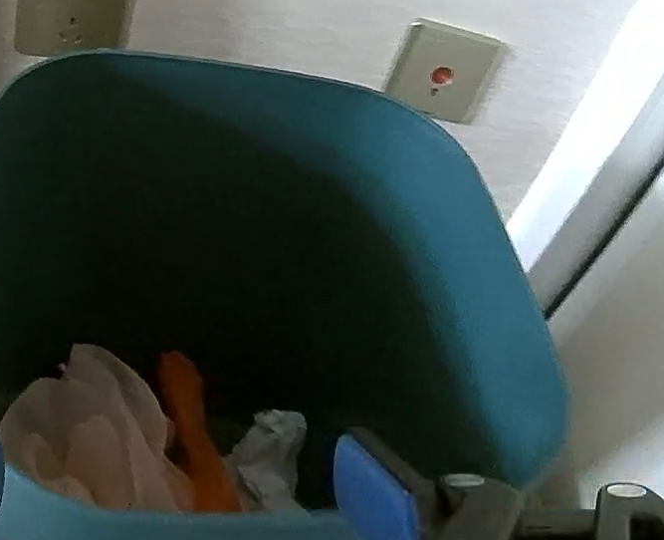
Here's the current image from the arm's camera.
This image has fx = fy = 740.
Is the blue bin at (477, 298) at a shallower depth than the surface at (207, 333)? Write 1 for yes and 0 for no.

1

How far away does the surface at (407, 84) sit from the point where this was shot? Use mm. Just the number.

580

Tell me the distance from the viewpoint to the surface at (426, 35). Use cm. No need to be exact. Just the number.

55

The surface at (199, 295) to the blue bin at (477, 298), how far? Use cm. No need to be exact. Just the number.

18

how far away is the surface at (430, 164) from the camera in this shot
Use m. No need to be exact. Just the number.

0.34

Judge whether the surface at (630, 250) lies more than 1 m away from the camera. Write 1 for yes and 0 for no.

0

